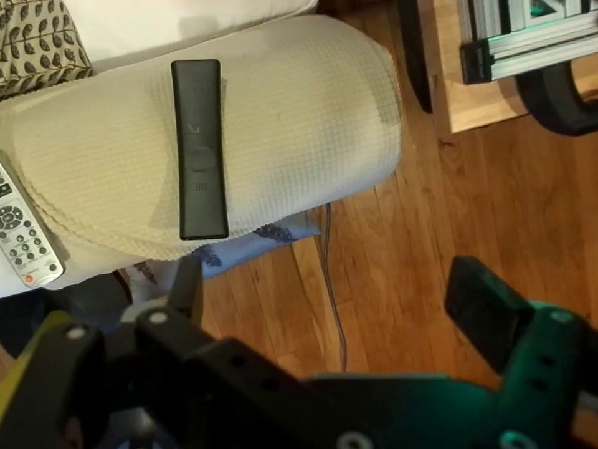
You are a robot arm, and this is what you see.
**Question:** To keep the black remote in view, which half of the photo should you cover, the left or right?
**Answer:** Right

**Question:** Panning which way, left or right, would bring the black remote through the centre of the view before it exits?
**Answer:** Left

